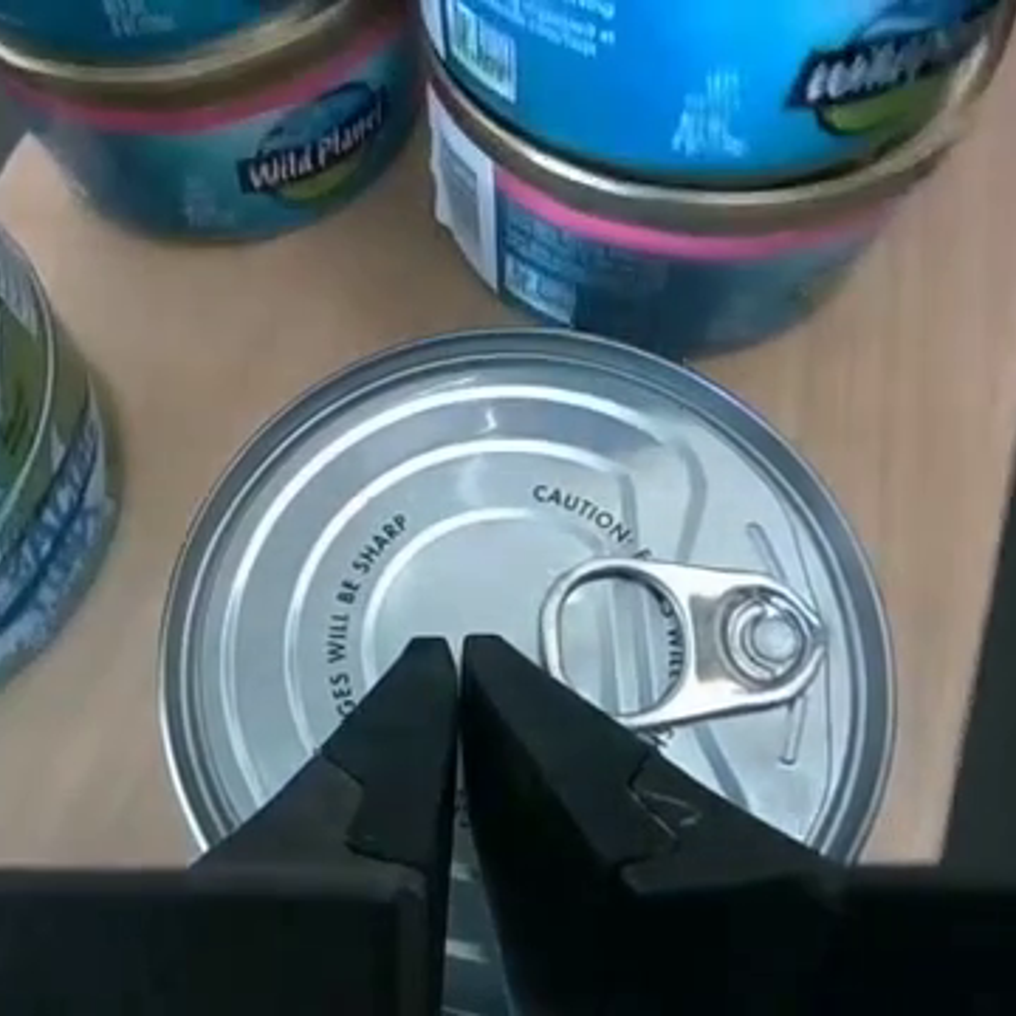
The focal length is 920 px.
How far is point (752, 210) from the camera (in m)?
0.121
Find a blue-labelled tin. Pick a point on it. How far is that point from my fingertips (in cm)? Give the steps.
Where the fingertips would meet: at (459, 677), depth ~ 11.0 cm
Blue-labelled tin: at (684, 269), depth ~ 13.5 cm
Forward = object depth - fingertip depth = 13.5 - 11.0 = 2.5 cm
Right of the fingertips ~ 3.6 cm
Down from the fingertips ~ -5.6 cm
Total distance = sqrt(forward**2 + right**2 + down**2) = sqrt(2.5**2 + 3.6**2 + (-5.6)**2) = 7.1 cm
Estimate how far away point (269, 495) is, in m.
0.138
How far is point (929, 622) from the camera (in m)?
0.139
